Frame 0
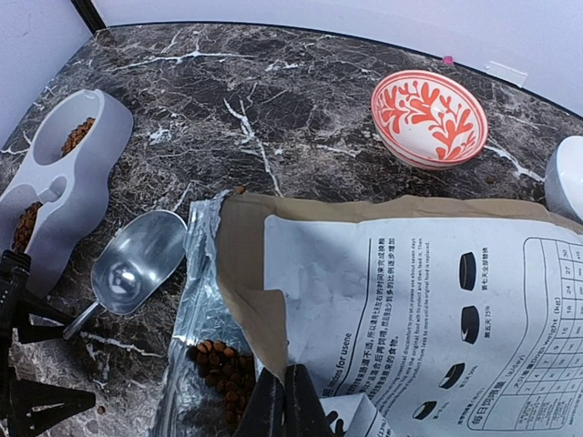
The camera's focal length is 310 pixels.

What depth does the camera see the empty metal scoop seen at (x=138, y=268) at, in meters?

about 0.272 m

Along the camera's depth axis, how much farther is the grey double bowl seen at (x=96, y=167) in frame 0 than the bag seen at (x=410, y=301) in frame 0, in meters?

about 0.179 m

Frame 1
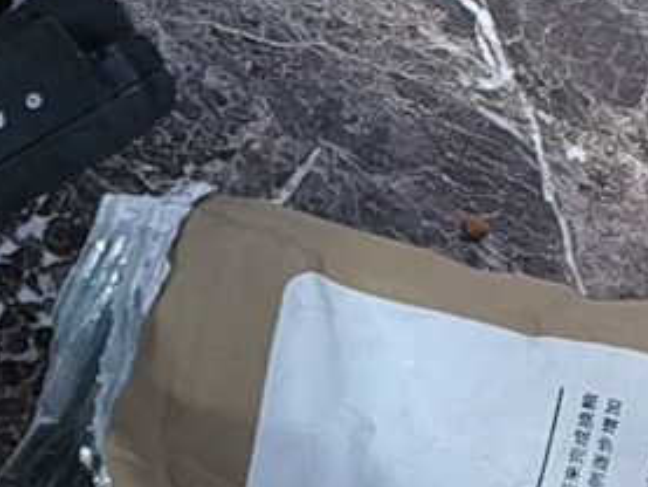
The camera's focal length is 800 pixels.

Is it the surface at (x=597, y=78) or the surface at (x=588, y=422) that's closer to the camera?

the surface at (x=588, y=422)

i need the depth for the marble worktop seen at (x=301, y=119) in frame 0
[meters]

about 0.337 m

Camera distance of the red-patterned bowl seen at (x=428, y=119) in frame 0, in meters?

about 0.296 m

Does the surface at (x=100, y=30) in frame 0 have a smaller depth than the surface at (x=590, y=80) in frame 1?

no

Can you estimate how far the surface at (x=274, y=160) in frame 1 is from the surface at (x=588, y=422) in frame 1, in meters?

about 0.152 m

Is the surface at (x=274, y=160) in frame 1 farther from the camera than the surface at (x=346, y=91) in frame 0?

no

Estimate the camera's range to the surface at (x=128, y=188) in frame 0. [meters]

about 0.334 m

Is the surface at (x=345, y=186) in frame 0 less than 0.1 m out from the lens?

no

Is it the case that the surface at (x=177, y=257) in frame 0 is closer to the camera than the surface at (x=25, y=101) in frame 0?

yes

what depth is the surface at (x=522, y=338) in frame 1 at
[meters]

about 0.149 m

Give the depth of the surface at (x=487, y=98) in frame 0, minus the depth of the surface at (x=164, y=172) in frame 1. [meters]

0.065 m

